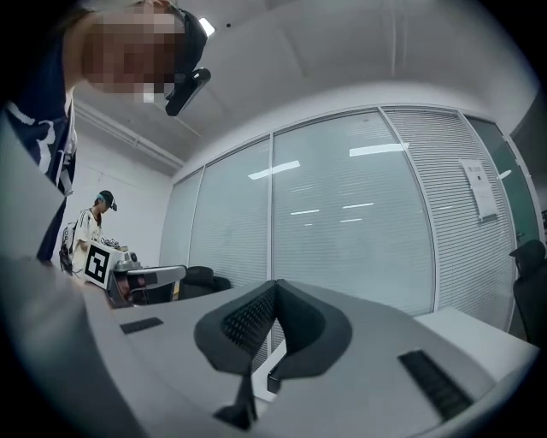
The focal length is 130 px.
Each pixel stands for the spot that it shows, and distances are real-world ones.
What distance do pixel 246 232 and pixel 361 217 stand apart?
33.18 inches

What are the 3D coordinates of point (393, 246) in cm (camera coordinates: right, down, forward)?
(68.1, 16.9, 57.8)

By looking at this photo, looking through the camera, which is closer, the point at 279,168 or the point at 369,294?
the point at 369,294

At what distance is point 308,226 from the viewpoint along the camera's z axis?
84.0 centimetres

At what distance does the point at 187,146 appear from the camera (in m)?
2.151

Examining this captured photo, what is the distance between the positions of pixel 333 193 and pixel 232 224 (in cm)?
87.7

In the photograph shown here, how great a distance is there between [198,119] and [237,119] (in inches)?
32.99

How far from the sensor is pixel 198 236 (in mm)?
1326

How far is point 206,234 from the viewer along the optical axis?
1.269 metres

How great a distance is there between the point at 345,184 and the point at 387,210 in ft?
1.028

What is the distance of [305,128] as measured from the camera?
1056mm

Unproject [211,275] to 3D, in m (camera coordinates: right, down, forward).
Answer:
(-0.513, 0.467, 0.932)

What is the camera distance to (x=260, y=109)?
1.452 metres

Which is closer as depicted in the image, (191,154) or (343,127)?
(343,127)

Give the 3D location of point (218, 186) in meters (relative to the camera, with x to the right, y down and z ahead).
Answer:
(-0.643, -0.355, 1.375)

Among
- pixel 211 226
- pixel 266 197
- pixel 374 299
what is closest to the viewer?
pixel 374 299

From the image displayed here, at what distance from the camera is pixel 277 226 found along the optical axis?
94.4 cm

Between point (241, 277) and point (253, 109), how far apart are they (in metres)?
2.101

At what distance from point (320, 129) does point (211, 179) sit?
1327 millimetres

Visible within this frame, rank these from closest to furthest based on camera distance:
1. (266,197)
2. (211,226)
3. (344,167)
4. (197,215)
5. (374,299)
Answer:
1. (374,299)
2. (344,167)
3. (266,197)
4. (211,226)
5. (197,215)

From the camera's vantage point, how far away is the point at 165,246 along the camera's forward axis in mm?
1708

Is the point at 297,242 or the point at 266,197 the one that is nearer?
the point at 297,242

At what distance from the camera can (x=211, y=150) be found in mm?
1679
